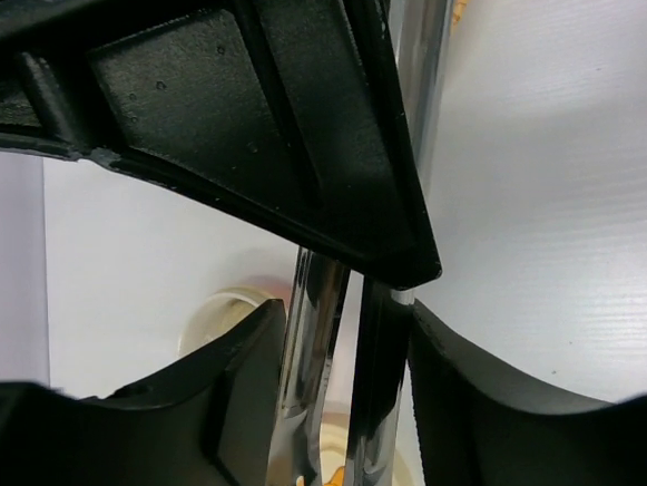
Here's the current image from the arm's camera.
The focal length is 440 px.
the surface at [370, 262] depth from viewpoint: 101 mm
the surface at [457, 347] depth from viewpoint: 97 mm
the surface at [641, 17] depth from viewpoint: 239 mm
